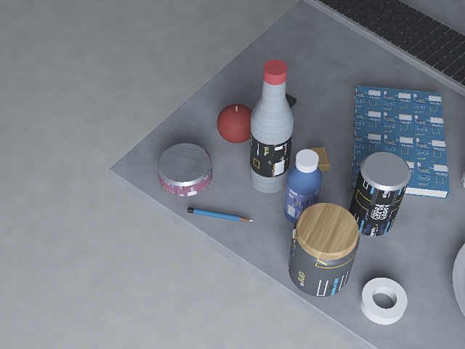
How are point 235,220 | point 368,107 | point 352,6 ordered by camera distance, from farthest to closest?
point 352,6 → point 368,107 → point 235,220

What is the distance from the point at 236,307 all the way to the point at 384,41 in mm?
794

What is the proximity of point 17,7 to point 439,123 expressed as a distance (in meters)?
1.907

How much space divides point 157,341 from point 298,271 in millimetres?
826

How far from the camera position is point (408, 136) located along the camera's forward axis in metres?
0.947

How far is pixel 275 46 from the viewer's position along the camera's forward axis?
1.114 meters

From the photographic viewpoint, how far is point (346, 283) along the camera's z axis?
0.811m

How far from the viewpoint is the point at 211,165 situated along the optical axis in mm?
899

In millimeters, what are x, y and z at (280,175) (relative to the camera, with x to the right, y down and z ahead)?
(72, 2, 877)

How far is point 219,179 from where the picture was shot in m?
0.922

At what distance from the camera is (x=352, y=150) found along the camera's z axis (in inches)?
37.58

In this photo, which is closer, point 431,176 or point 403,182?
point 403,182

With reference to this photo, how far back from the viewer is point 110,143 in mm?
1891

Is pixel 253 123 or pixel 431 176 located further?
pixel 431 176

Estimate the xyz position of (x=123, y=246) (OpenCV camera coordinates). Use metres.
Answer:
(-0.307, 0.204, 1.657)

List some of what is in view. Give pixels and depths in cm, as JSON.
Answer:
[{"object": "jar", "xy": [323, 249], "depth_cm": 71.3}, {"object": "bottle", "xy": [271, 131], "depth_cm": 79.5}]

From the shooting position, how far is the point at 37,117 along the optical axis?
196.6 centimetres

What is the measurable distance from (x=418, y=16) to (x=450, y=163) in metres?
0.352
